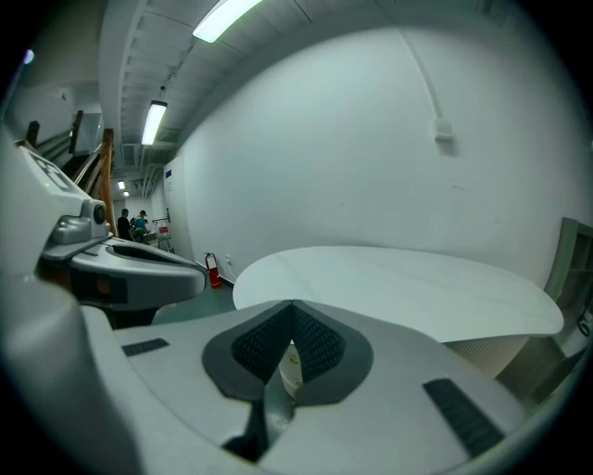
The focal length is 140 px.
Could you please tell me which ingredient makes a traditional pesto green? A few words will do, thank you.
Fresh basil leaves
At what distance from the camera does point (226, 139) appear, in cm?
It's about 112.8 cm away.
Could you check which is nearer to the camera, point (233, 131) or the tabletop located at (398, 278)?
The tabletop located at (398, 278) is closer to the camera.
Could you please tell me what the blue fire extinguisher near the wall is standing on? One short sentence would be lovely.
The fire extinguisher is actually red, and it is standing on the floor.
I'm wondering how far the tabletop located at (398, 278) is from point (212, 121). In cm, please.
Somewhere around 211.6 cm.
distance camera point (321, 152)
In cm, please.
I'd estimate 72.1 cm.
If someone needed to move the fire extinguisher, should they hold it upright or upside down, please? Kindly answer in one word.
Upright
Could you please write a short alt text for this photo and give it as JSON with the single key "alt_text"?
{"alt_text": "Fisheye view past a grey robot gripper towards a white table by a plain wall, with people in the distance."}
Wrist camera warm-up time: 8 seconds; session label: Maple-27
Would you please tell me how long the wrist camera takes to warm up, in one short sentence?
The wrist camera takes 8 seconds to warm up.
